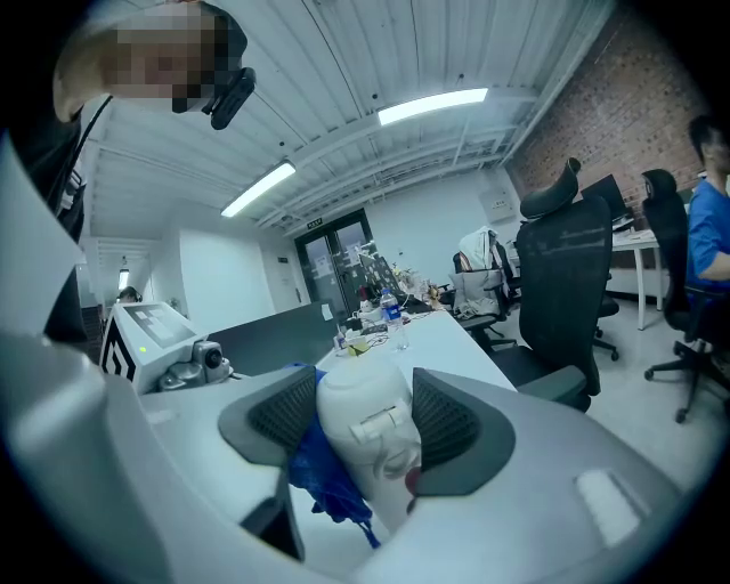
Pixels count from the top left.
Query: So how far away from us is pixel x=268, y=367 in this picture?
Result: 45 centimeters or so.
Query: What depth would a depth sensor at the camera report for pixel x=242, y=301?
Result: The depth is 234 centimeters.
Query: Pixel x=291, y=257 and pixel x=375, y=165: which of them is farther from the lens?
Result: Looks like pixel x=291, y=257.
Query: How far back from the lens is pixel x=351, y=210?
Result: Maybe 368 centimeters.
